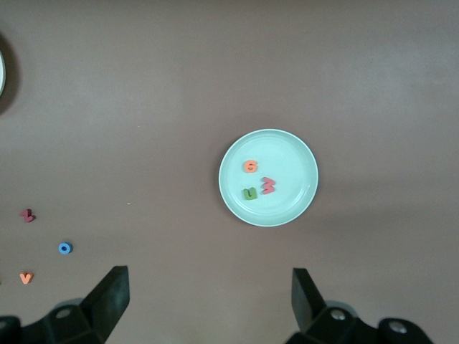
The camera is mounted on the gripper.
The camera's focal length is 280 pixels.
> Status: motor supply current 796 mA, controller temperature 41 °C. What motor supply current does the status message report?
The reported motor supply current is 796 mA.
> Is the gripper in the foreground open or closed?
Open.
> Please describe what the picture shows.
The picture shows a round turquoise plate holding three small colourful pieces, with a few more small pieces lying to the left and two dark gripper fingers at the bottom edge.
> Check the distance from my fingertips to the green plate located at (x=287, y=154).
About 431 millimeters from the green plate located at (x=287, y=154).
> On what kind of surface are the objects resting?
The objects are resting on a plain, smooth, greyish-brown surface.
